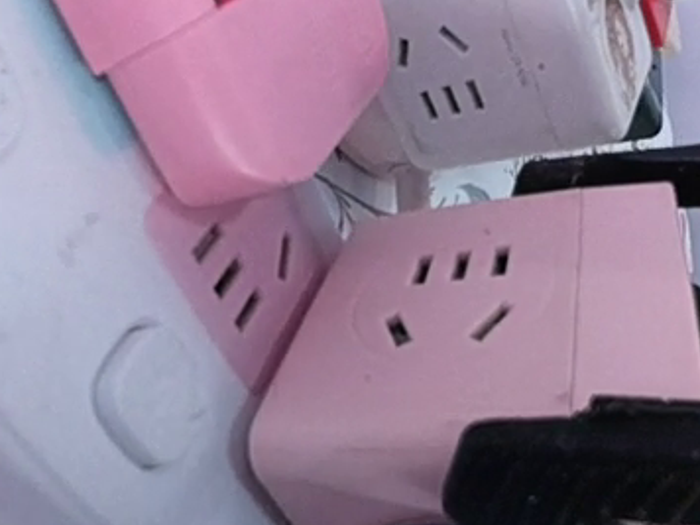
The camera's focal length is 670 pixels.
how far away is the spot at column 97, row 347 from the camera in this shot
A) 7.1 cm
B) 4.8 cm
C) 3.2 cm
A
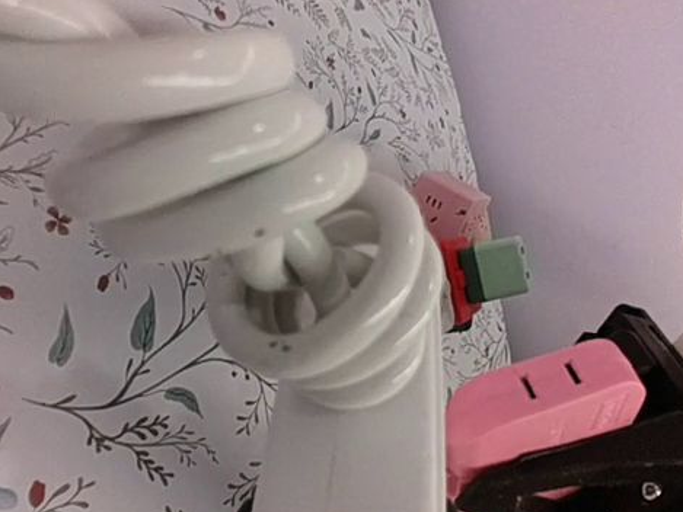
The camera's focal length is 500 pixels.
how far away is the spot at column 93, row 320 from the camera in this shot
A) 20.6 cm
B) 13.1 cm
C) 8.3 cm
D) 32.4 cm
A
